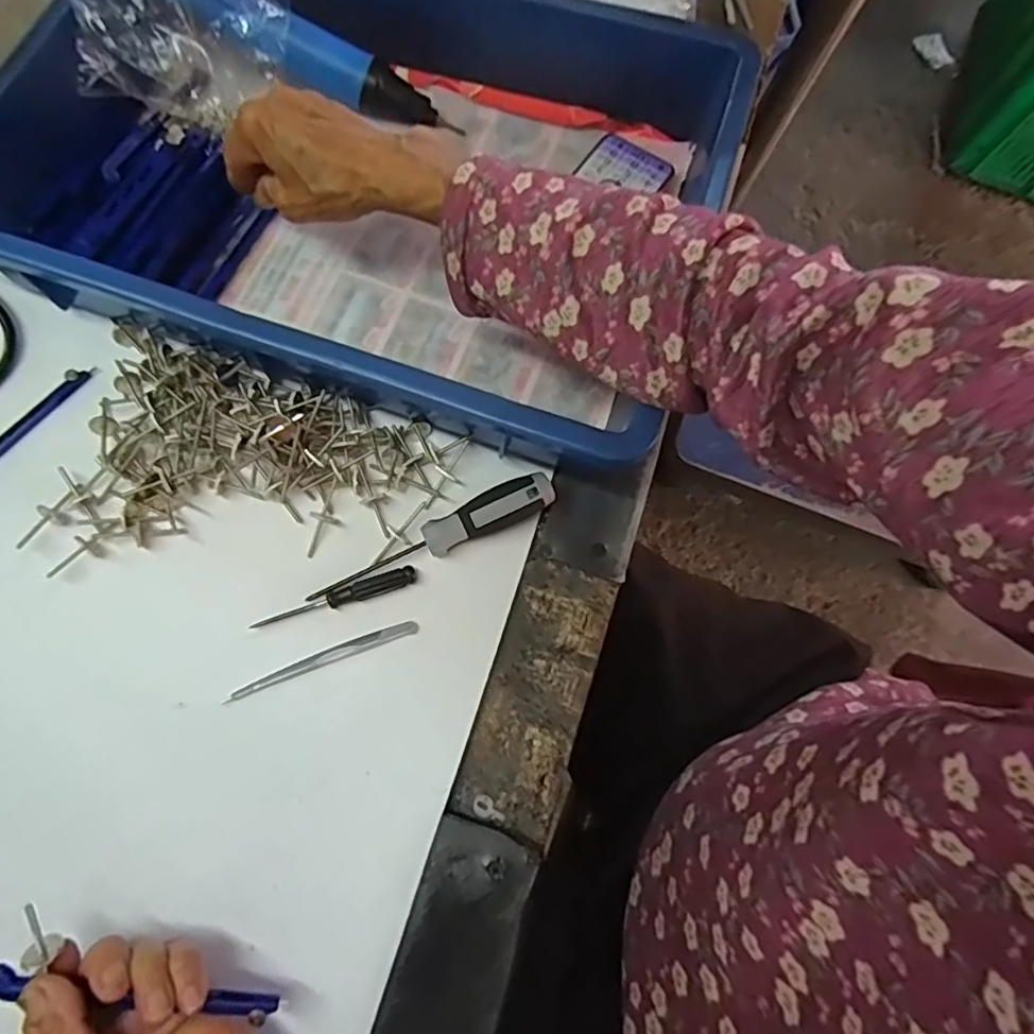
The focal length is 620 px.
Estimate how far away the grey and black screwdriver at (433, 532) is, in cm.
34.5
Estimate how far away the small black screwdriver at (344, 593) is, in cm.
34.2
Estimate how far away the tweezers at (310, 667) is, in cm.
33.3
